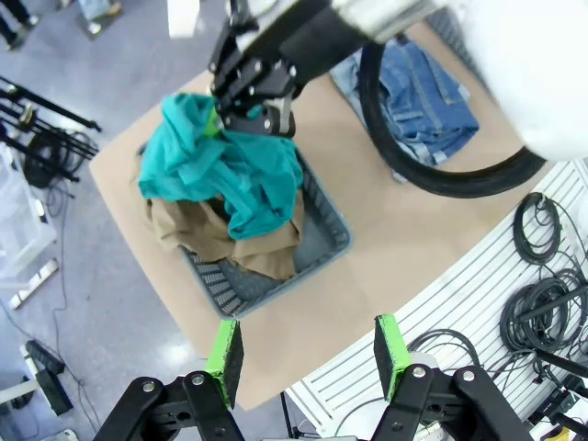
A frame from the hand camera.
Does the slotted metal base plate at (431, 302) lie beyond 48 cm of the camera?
Yes

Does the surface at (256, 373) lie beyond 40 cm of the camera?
Yes

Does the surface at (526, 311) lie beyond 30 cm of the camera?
Yes

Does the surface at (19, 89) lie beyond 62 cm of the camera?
Yes

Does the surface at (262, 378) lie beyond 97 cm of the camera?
No

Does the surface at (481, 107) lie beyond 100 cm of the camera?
No

